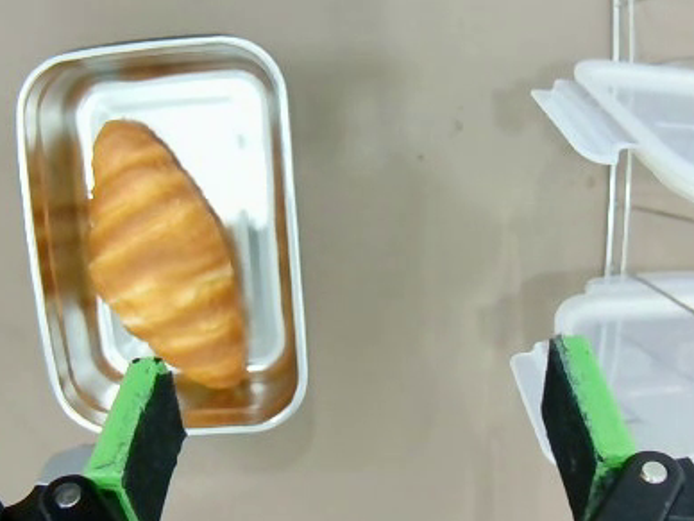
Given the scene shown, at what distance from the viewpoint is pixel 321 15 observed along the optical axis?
318 millimetres

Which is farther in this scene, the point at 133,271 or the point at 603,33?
the point at 603,33

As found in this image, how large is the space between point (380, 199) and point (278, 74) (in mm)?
98

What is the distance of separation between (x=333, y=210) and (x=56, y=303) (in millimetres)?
150

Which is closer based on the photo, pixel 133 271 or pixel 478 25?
pixel 133 271

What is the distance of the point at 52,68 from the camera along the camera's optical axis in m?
0.266

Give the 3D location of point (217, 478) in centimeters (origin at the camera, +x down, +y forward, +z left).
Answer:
(13.1, 37.1, 7.7)

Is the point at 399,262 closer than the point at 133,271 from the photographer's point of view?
No

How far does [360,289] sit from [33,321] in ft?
0.620

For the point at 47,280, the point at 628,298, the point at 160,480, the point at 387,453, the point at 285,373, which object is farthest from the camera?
the point at 387,453

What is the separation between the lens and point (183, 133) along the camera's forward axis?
0.326m

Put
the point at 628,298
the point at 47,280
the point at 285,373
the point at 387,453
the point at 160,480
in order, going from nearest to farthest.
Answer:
the point at 160,480
the point at 47,280
the point at 628,298
the point at 285,373
the point at 387,453

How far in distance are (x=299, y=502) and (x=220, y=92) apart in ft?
0.793

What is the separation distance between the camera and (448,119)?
1.092ft

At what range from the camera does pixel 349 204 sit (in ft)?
1.116

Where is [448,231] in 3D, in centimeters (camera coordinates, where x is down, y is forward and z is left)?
(-1.5, 34.6, -5.4)

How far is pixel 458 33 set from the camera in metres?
0.323

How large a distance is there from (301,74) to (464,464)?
24.4cm

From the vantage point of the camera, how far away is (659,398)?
0.877 ft

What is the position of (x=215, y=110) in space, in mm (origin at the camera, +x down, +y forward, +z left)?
(-77, 324, 68)

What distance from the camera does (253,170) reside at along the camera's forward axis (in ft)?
1.088

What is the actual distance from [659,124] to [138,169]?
0.778 feet

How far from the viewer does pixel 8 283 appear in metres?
0.340
